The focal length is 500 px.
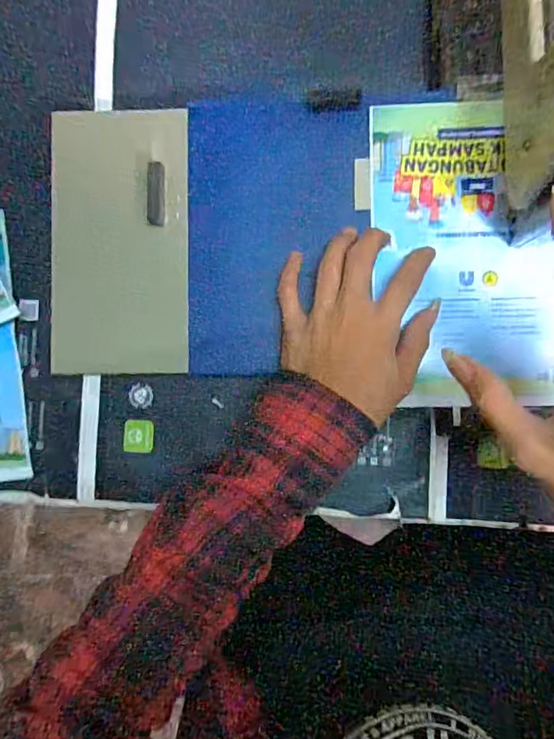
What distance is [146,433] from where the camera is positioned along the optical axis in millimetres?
408

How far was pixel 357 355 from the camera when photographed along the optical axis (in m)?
0.333

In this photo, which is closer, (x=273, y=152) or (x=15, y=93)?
(x=273, y=152)

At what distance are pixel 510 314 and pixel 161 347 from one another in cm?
25.9

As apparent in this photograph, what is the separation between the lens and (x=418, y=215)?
37.2 centimetres

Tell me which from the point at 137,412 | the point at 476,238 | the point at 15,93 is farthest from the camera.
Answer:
the point at 15,93

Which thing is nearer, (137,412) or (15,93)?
(137,412)

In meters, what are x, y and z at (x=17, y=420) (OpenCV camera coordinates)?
(-0.213, 0.042, 0.413)

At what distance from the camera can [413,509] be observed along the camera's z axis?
0.389 metres

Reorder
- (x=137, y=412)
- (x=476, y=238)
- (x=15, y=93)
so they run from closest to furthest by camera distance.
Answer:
1. (x=476, y=238)
2. (x=137, y=412)
3. (x=15, y=93)

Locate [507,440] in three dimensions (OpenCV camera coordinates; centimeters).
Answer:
(11.5, 3.5, 25.1)

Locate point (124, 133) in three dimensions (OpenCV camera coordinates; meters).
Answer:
(-0.116, -0.180, 0.384)

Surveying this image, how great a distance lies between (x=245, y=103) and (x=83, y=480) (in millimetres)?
324

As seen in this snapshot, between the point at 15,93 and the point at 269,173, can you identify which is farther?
the point at 15,93

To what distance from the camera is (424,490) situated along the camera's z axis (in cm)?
39.1

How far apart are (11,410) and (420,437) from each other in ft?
1.087

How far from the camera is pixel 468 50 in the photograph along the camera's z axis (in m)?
0.371

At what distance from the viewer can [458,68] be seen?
37.2cm

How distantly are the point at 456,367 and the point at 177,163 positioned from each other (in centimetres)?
26.2

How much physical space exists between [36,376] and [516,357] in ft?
1.239

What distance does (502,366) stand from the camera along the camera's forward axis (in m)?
0.367

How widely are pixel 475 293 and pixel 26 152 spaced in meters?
0.416

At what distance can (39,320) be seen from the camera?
0.420m
